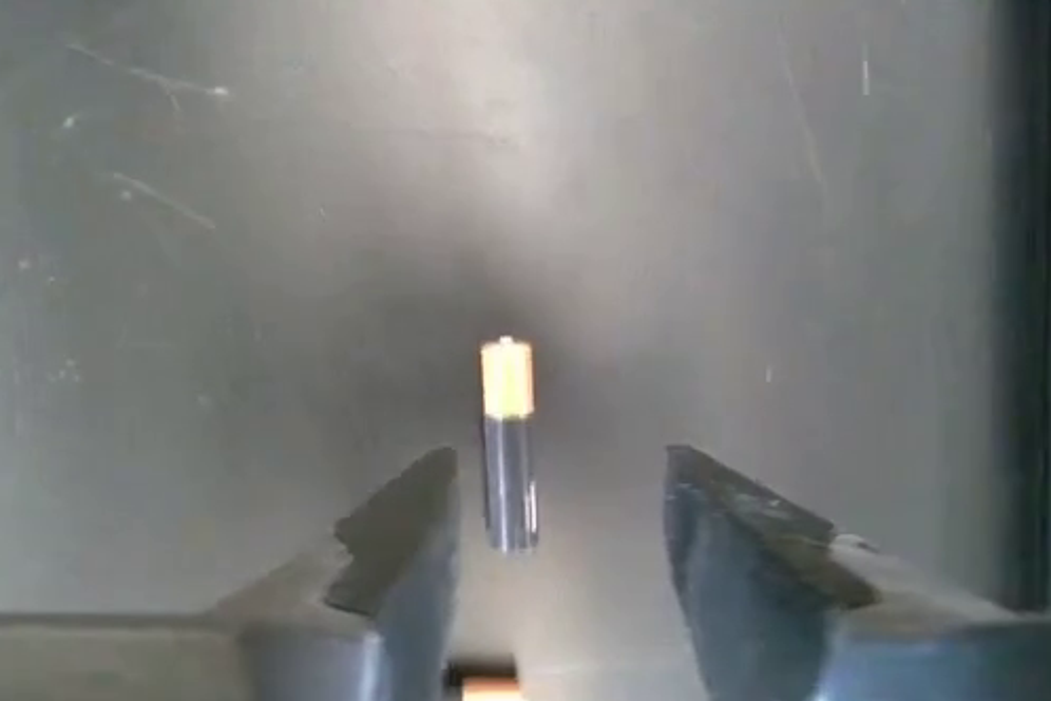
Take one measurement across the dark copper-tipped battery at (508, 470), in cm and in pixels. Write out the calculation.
Physical size ≈ 4.6 cm
Edges: (505, 336), (511, 551)
Apparent size = √((511 − 505)² + (551 − 336)²) = 215 px
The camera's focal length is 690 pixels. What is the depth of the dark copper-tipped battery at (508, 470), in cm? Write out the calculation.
Depth = focal length × physical size ÷ apparent size = 690 × 4.6 ÷ 215 = 14.8 cm
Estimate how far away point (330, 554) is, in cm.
7.0
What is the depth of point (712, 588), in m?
0.088
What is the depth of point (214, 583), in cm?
15.0
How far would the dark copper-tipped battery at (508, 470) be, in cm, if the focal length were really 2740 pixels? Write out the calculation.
Depth = focal length × physical size ÷ apparent size = 2740 × 4.6 ÷ 215 = 58.6 cm
